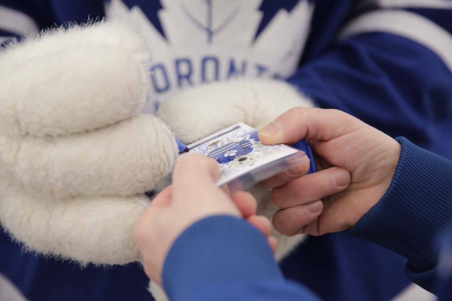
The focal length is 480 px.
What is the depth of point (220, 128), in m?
0.361
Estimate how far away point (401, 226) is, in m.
0.380
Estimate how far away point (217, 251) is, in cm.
25.7
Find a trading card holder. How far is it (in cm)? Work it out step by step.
Location: (244, 151)
Endpoints: (190, 151), (313, 161)
Size in pixels = √((313 - 190)² + (161 - 151)²) = 123 px
True size ≈ 8.5 cm
Distance = focal length × true size / size in pixels = 480 × 8.5 / 123 = 33.2 cm
